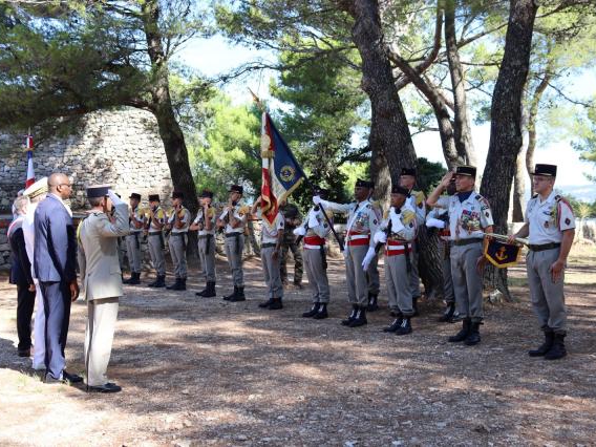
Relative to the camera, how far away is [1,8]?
14172 millimetres

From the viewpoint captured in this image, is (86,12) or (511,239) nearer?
(511,239)

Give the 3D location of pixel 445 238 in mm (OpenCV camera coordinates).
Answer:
(2027, 209, 9170)

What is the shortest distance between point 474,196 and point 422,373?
2253mm

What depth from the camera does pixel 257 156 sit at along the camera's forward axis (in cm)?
3038

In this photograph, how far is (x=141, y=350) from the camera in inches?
286

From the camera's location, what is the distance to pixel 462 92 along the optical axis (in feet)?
51.8

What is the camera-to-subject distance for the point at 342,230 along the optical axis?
66.3ft

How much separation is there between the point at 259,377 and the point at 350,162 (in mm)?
20888

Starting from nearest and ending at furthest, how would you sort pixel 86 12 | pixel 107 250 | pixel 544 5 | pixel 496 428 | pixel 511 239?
pixel 496 428
pixel 107 250
pixel 511 239
pixel 544 5
pixel 86 12

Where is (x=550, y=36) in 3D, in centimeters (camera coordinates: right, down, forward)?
(556, -413, 1472)

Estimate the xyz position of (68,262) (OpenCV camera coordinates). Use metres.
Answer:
(-2.07, 0.36, 5.96)

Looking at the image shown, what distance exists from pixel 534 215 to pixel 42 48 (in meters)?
10.2

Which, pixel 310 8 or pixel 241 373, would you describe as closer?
pixel 241 373

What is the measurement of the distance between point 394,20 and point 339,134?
9.82 metres

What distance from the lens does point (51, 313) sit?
5951 millimetres

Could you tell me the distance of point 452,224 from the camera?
7.44m

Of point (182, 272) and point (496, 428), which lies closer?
point (496, 428)

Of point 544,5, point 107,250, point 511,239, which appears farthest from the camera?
point 544,5

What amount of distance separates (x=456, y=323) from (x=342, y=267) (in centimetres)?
828

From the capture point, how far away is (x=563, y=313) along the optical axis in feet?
21.4

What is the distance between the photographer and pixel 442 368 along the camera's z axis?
6188mm

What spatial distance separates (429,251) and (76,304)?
222 inches
